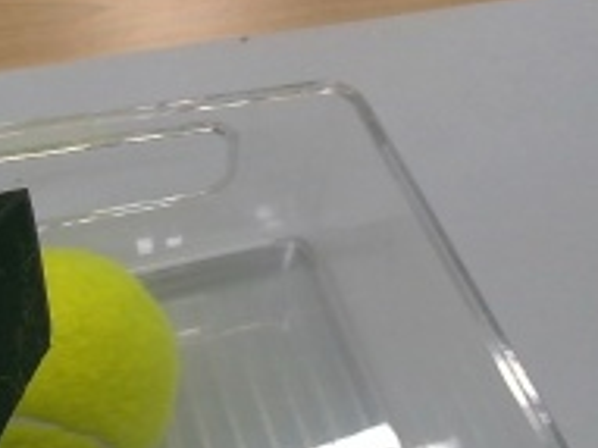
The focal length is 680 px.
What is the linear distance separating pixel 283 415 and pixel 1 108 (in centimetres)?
17.5

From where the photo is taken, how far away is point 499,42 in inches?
14.08

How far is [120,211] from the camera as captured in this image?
25.9 centimetres

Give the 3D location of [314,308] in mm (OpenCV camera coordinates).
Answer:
(6, 31, 244)

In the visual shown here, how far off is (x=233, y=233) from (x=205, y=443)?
0.083 meters

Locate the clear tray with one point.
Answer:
[499, 364]

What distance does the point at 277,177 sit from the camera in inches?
11.07

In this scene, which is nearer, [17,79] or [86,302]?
[86,302]

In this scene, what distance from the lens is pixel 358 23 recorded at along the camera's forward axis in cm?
35.2

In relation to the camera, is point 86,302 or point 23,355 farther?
point 86,302

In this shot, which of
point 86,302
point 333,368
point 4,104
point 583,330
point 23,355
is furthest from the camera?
point 4,104

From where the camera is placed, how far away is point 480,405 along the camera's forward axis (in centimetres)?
23.1

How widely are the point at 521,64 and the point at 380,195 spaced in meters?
0.125

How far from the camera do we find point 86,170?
269mm

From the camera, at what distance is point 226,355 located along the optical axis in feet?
0.747

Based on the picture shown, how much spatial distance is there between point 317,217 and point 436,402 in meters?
0.086

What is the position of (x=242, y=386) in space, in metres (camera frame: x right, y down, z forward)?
(-0.019, 0.054, 0.222)

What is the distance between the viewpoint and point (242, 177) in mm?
279
